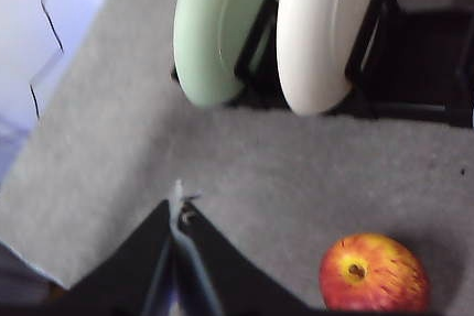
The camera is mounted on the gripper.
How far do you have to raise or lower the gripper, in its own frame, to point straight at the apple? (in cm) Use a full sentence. To bring the jaws onto the apple vertically in the wrist view, the gripper should travel 15.9 centimetres down.
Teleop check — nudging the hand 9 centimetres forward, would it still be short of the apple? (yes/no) Yes
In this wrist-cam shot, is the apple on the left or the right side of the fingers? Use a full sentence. To grasp the apple, the jaws have to slide right.
